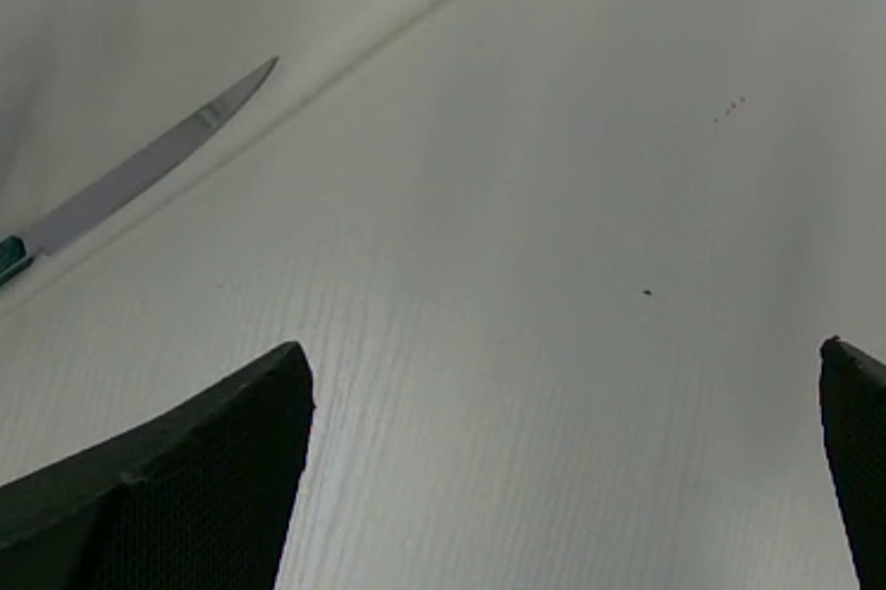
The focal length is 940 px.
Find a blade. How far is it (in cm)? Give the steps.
Location: (185, 137)
Edges: (29, 249), (256, 90)
Size in pixels = √((256 - 29)² + (249 - 90)²) = 277 px
Actual size ≈ 10.7 cm
Depth = focal length · actual size / size in pixels = 940 · 10.7 / 277 = 36.3 cm
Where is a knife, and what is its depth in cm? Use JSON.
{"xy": [58, 228], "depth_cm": 35.7}
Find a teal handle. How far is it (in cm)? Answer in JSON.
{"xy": [10, 256], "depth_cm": 35.5}
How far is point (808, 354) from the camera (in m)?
0.325
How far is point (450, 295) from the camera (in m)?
0.339
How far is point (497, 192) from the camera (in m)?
0.343
